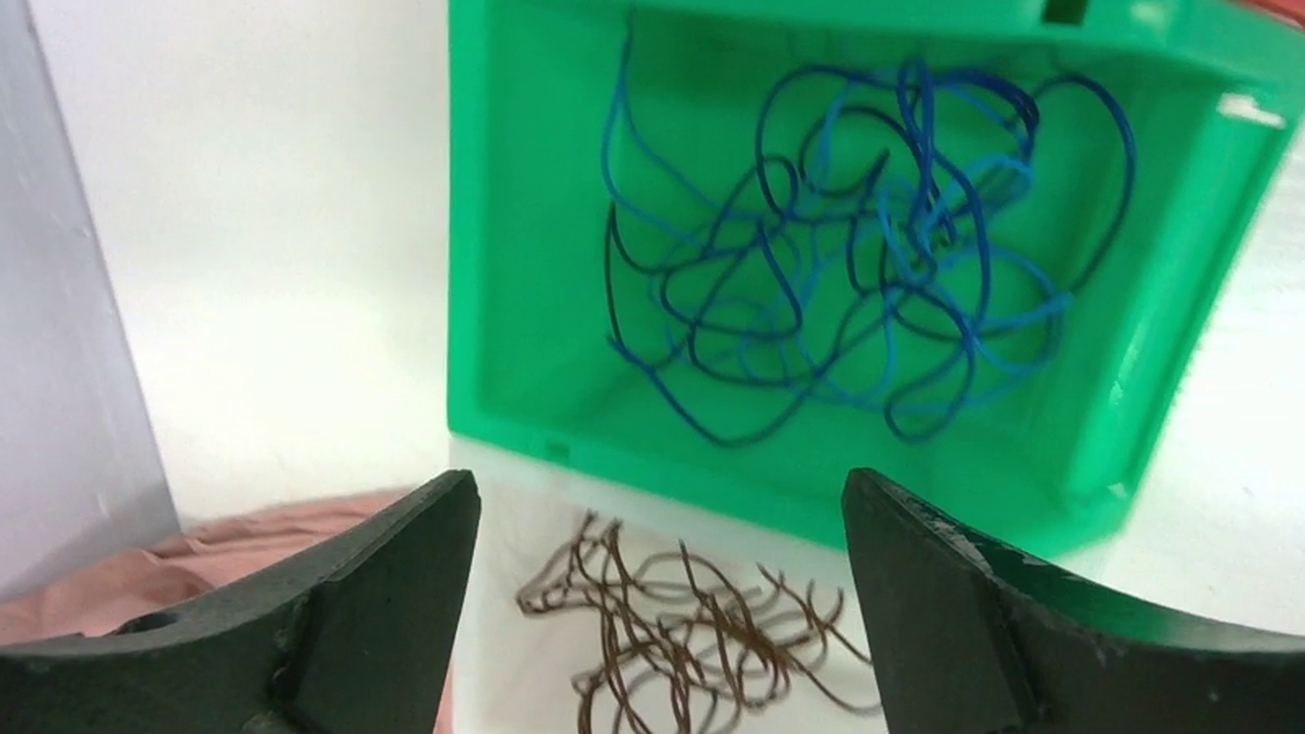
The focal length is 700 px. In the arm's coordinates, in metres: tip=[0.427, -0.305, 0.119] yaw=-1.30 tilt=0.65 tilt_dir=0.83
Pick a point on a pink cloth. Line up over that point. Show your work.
Pink cloth: pixel (143, 580)
Spot straight below the gripper: (770, 358)
Offset right in the image: about -0.310 m
Offset up in the image: about -0.140 m
Image right, in the arm's axes = (cos(yaw), sin(yaw)) = (cos(-1.30), sin(-1.30)) = (0.267, -0.964)
Image up, in the arm's axes = (-sin(yaw), cos(yaw)) = (0.964, 0.267)
Move = offset right * image right + offset up * image up = -0.310 * (0.267, -0.964) + (-0.140) * (0.964, 0.267) = (-0.218, 0.261) m
Target = tip + move = (0.427, -0.305) + (-0.218, 0.261) = (0.209, -0.044) m
Distance to move = sqrt((-0.218)^2 + 0.261^2) = 0.340 m
Lined up already (within 0.02 m)? 0.340 >= 0.02, so no
